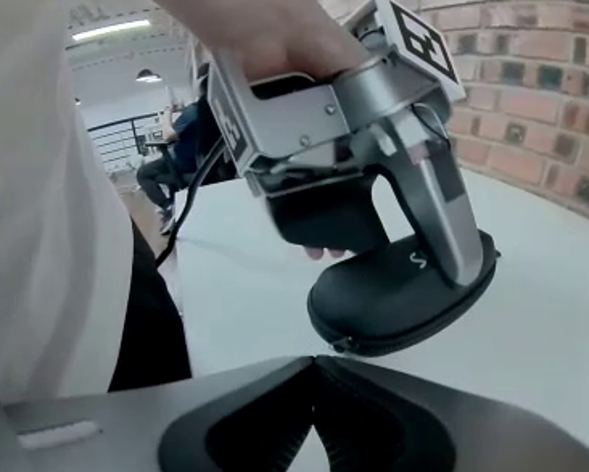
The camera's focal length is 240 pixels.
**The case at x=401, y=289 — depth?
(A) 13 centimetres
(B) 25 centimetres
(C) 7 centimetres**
(A) 13 centimetres

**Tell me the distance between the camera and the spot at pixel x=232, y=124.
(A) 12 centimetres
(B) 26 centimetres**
(A) 12 centimetres

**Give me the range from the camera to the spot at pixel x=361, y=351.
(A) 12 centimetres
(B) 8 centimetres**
(A) 12 centimetres

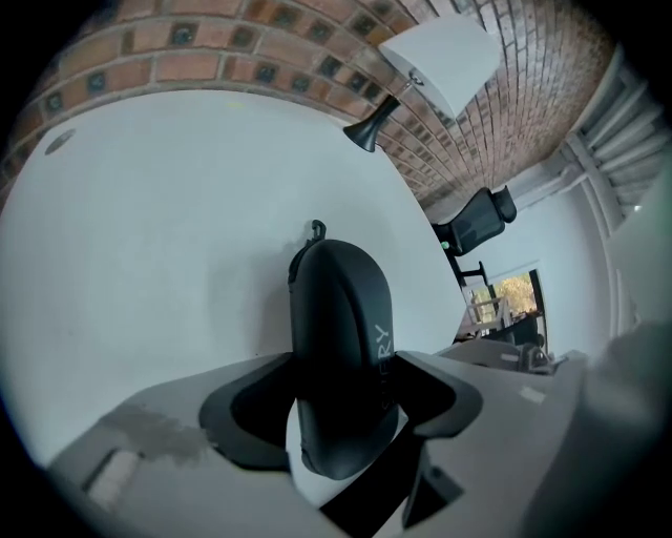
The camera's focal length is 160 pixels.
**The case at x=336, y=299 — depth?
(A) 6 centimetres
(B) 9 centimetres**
(B) 9 centimetres

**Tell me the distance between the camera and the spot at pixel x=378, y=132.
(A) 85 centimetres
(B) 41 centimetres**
(B) 41 centimetres

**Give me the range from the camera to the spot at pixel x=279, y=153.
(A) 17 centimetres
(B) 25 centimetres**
(A) 17 centimetres

